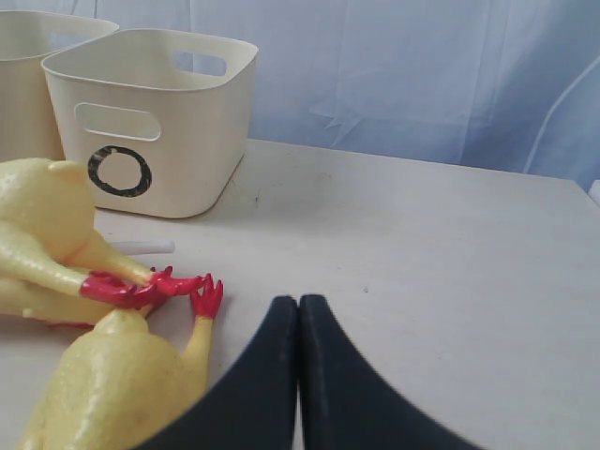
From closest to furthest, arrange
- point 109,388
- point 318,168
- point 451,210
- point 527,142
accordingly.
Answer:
point 109,388
point 451,210
point 318,168
point 527,142

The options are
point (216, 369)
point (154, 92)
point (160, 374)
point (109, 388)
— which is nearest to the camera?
point (109, 388)

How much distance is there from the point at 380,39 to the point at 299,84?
5.82 inches

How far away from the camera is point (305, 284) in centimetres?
42.5

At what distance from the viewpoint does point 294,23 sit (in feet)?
2.395

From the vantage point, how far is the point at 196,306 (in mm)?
361

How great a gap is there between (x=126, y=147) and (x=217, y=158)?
0.092 meters

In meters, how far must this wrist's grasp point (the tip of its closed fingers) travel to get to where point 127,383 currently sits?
0.151

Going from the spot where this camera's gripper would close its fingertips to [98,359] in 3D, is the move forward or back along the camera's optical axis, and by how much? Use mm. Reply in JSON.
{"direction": "forward", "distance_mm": 117}

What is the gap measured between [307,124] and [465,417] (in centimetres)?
57.8

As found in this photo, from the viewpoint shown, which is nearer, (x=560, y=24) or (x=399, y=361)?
(x=399, y=361)

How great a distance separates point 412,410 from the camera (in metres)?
0.069

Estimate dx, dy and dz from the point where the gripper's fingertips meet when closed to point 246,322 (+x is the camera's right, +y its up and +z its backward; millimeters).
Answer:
(-42, -64, -257)

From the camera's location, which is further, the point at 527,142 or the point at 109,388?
the point at 527,142

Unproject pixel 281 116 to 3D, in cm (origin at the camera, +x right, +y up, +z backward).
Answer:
(-3.0, 15.7, -81.4)

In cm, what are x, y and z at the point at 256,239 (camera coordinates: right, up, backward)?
(-4.4, -3.5, -47.9)

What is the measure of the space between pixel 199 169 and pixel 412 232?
0.245 m

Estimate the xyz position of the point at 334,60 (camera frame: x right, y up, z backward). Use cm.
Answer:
(5.8, 23.5, -74.9)

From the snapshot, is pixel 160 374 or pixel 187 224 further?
pixel 187 224

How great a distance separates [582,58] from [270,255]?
0.580 metres

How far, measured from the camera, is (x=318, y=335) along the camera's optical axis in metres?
0.093

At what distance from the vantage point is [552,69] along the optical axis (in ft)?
2.344

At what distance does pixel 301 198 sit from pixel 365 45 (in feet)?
1.028

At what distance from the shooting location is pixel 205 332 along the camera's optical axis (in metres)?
0.345

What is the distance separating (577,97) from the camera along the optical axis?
0.734m

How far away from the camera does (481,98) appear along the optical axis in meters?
0.753

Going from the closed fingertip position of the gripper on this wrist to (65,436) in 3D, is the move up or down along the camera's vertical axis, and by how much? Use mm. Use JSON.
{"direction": "down", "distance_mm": 73}
